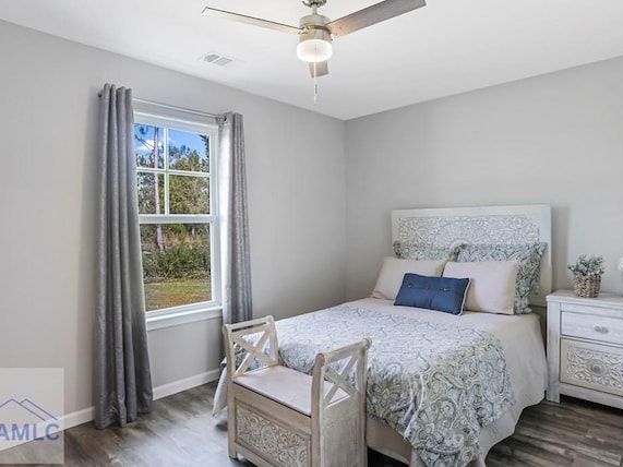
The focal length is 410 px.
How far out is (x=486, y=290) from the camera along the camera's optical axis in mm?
3106

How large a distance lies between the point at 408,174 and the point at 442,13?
2.02 metres

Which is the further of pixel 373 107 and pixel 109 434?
pixel 373 107

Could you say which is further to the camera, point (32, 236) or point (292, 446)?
point (32, 236)

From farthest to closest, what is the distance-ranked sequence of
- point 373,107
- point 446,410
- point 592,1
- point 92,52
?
point 373,107, point 92,52, point 592,1, point 446,410

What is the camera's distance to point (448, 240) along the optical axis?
389cm

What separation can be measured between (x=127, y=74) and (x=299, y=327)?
2206 mm

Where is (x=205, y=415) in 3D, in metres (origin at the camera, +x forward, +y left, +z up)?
(2.86, 0.74, -1.27)

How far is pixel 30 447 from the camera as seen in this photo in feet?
8.07

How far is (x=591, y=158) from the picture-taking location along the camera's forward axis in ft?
10.4

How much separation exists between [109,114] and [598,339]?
372cm

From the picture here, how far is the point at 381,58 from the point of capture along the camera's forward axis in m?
3.03

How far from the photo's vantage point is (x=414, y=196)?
14.0 feet

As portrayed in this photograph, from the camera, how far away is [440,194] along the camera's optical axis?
13.3ft

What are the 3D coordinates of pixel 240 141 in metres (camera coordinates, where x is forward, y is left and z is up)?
(3.54, 0.61, 0.80)

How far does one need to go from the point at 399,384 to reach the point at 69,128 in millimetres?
2593

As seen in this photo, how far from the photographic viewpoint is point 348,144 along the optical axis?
189 inches

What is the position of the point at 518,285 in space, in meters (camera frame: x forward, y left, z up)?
(3.15, -1.61, -0.40)

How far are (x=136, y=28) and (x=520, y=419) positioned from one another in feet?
11.7

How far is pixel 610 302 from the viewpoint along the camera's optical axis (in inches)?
109

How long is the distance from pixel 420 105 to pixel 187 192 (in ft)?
8.11

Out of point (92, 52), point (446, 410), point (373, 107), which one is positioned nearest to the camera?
point (446, 410)

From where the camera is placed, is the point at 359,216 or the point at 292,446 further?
the point at 359,216
